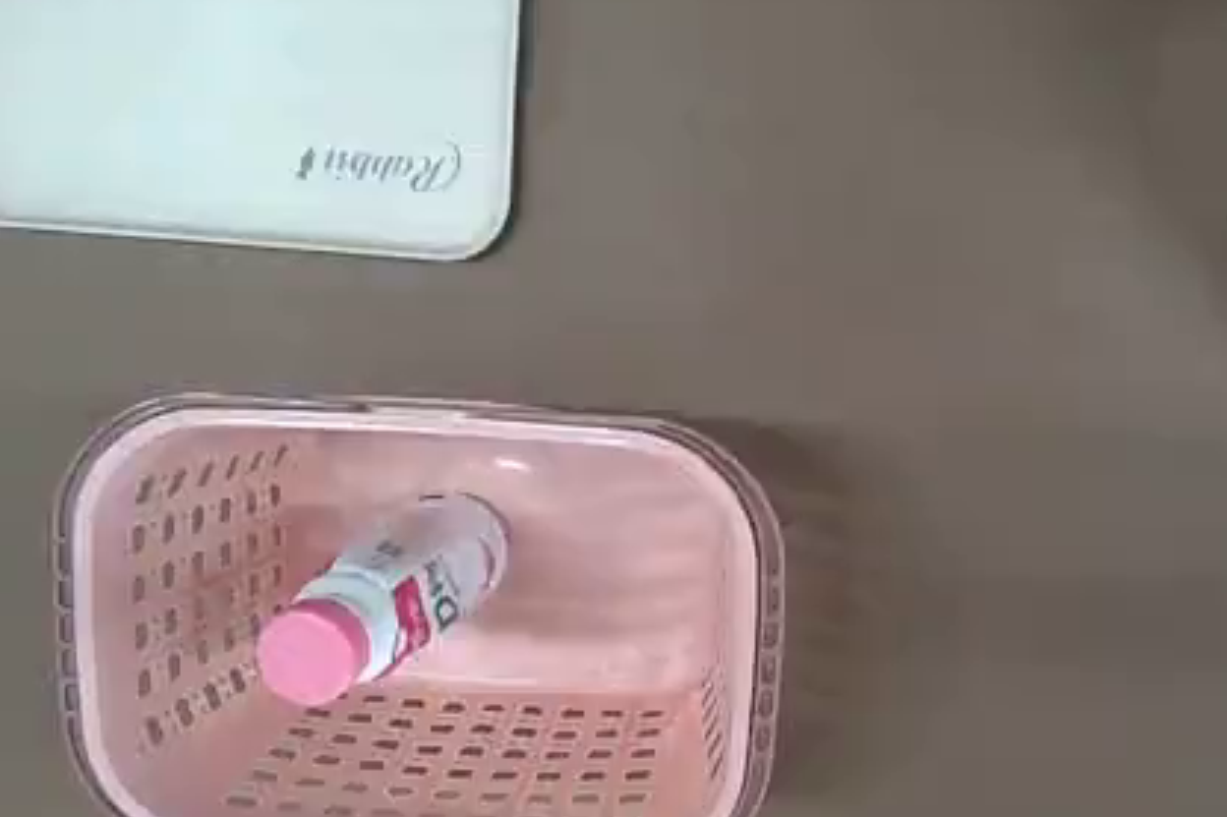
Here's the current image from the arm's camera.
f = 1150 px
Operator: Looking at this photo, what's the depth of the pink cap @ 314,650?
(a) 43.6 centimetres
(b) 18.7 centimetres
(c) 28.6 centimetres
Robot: (a)
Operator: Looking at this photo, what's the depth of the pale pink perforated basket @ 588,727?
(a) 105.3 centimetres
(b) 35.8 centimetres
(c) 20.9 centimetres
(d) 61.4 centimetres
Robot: (d)
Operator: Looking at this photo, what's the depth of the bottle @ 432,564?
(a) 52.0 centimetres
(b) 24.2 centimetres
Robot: (a)
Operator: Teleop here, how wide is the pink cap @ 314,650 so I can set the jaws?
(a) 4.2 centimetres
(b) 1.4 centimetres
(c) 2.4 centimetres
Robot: (a)
